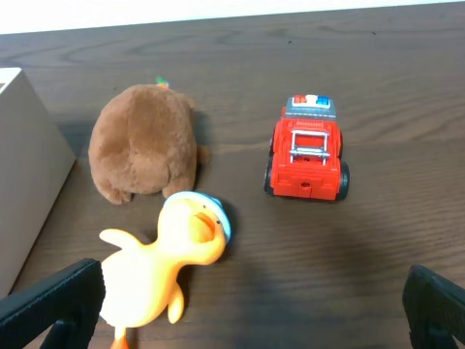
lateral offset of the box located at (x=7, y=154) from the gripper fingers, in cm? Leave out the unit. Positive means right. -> -17.9
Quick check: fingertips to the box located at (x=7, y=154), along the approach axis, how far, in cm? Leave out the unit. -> 14.1
